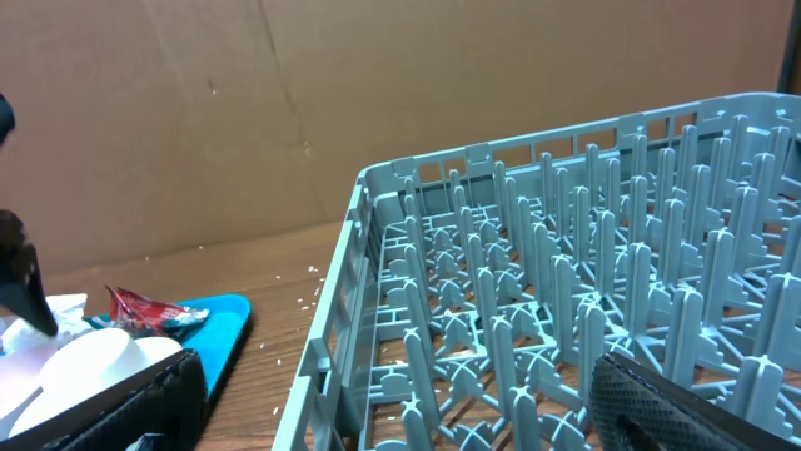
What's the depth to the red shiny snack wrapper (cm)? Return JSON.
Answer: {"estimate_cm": 43.2}
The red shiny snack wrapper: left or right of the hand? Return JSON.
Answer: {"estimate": "left"}
